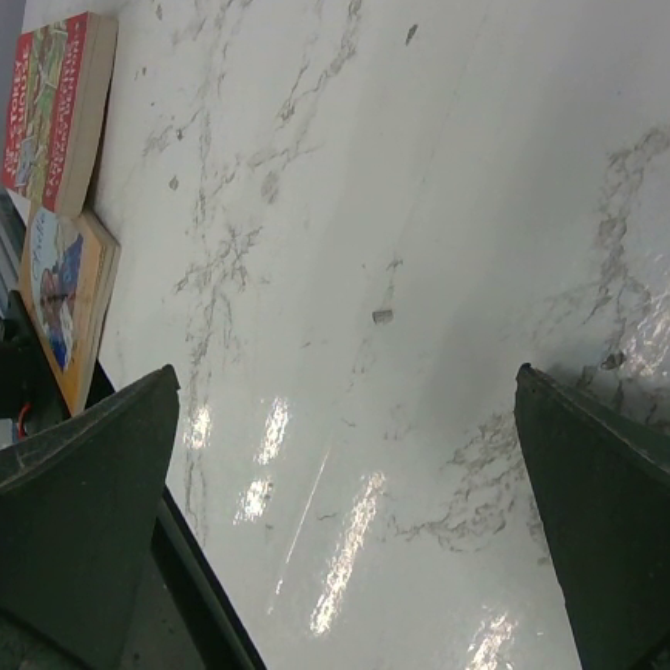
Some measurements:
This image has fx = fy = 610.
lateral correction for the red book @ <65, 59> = left
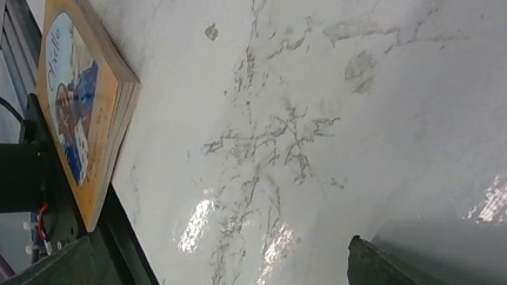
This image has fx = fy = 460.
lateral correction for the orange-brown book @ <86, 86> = left
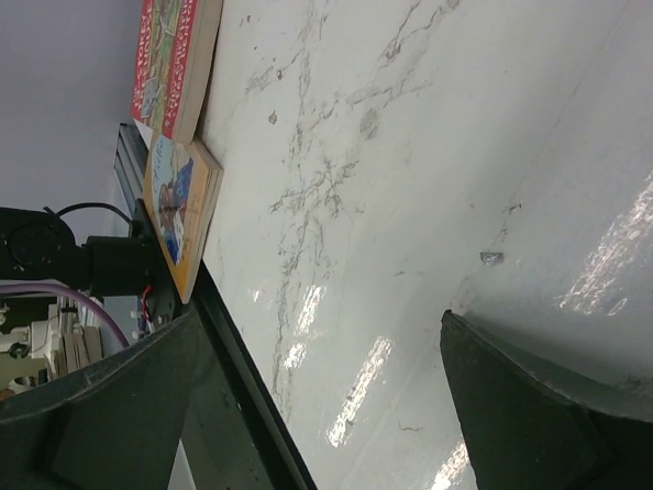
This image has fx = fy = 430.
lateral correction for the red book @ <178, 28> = left
